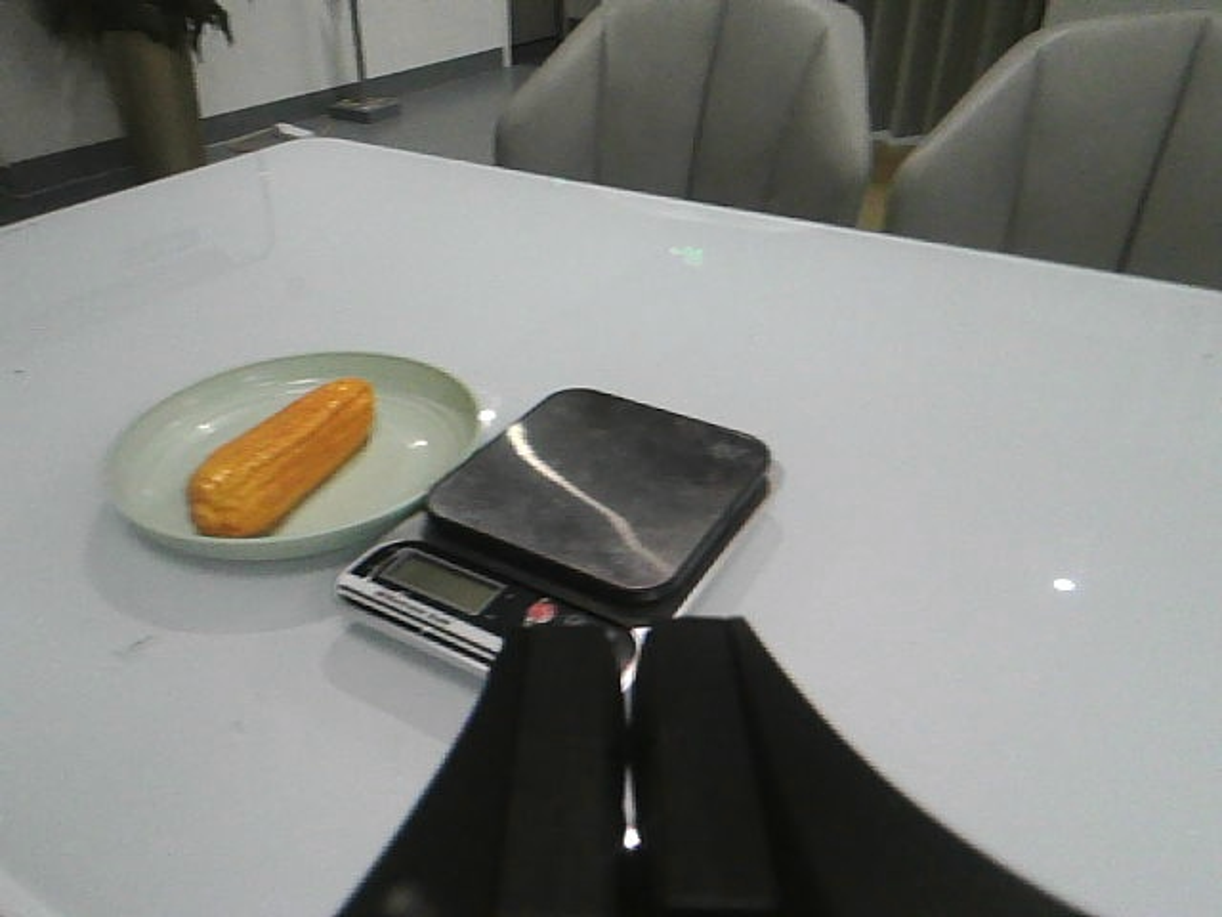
Suppose I mirror this picture across its horizontal axis. Would the corn then appear on the right or left?
left

Which side edge, right or left, would the corn leave the frame through if it took the longest horizontal path out?
right

